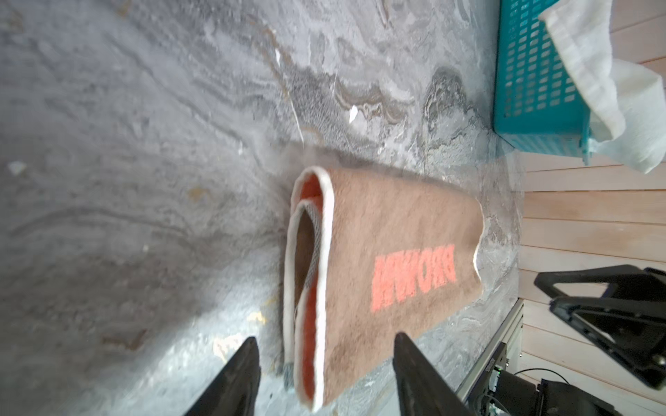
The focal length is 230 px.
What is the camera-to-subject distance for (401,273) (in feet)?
0.606

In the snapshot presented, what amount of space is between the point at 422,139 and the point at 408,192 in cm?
8.6

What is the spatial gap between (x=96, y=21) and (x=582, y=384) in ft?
3.244

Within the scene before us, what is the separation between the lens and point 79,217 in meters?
0.082

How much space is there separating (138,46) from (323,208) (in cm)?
9.5

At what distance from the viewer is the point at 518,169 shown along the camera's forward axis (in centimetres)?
51.1

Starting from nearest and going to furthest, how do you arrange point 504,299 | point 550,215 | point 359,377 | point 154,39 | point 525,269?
point 154,39 < point 359,377 < point 504,299 < point 550,215 < point 525,269

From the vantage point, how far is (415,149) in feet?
0.736

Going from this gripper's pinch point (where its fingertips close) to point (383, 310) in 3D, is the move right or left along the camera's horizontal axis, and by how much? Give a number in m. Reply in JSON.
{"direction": "right", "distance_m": 0.042}

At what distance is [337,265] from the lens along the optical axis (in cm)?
12.8

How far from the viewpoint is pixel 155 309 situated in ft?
0.321

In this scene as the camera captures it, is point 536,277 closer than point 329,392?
No

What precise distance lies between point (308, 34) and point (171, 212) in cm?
12.0

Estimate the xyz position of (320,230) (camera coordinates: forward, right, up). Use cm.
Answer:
(11.7, -0.3, -0.8)

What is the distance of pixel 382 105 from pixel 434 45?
0.111 meters

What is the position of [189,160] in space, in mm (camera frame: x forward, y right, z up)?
(103, -60, 22)

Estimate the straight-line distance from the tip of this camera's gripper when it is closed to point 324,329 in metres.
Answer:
0.028

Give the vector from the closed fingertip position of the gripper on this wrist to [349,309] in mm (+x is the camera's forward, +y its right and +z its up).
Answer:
(47, 15, -4)

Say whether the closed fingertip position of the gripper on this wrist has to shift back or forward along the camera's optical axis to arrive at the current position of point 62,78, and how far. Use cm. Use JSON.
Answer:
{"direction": "back", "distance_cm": 1.7}

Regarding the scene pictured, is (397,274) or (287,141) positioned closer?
(287,141)

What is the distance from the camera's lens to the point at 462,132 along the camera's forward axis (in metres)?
0.295

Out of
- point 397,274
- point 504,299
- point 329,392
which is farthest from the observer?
point 504,299

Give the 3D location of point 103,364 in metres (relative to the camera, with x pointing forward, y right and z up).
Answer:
(0.088, -0.085, -0.054)

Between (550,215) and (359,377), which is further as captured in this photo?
(550,215)

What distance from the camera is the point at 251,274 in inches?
4.90

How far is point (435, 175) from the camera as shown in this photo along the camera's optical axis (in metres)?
0.255
